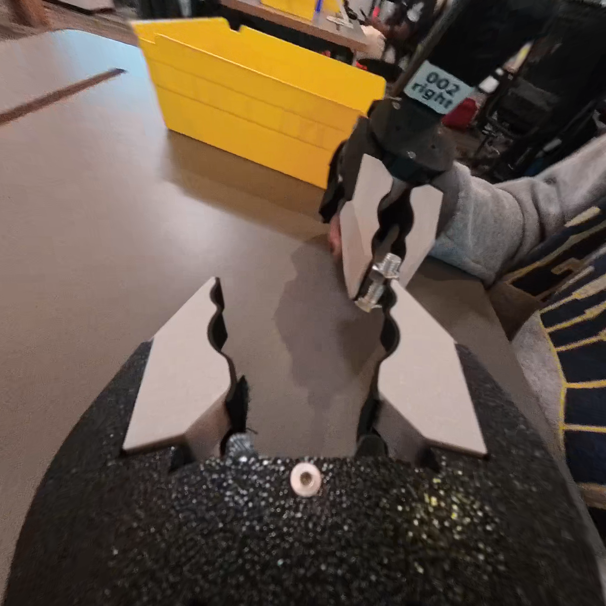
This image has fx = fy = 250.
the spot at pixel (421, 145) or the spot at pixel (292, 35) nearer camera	spot at pixel (421, 145)
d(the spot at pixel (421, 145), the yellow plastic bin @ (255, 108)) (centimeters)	21.6
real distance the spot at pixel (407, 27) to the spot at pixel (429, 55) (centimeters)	355.3
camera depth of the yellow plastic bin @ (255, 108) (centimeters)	30.1
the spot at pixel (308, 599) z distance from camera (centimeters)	3.7
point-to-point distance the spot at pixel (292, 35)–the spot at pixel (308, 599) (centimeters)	192.4
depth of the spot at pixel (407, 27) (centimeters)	247.0
